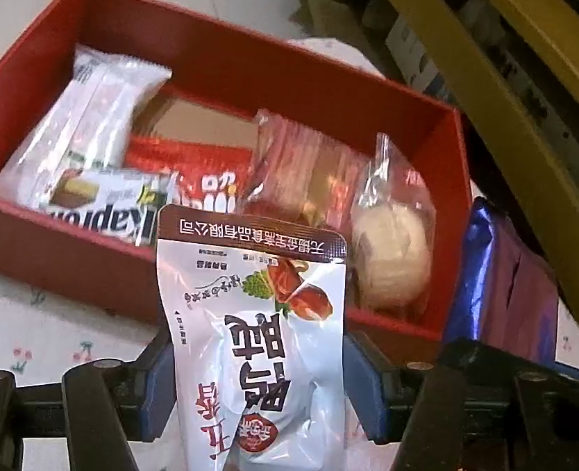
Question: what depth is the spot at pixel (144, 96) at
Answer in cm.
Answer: 31.6 cm

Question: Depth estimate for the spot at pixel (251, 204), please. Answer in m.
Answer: 0.269 m

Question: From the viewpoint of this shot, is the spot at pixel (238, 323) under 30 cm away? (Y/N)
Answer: Y

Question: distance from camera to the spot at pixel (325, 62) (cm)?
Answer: 33.2 cm

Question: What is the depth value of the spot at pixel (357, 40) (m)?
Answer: 0.787 m

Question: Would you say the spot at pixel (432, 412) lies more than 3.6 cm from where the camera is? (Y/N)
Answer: Y

